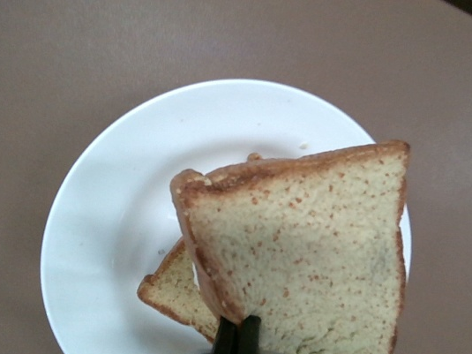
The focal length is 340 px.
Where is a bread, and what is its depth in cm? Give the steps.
Position in the image: (292, 240)
Endpoints: (200, 287), (402, 259)
Span in the image = √((402 − 200)² + (287 − 259)²) = 204 px
Physical span ≈ 9.8 cm
Depth = focal length × physical span ÷ span in the image = 340 × 9.8 ÷ 204 = 16.3 cm
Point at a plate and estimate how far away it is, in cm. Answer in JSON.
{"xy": [112, 229], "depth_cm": 20.0}
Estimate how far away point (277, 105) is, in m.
0.201
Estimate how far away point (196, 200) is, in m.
0.137
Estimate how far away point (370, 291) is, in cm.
16.7
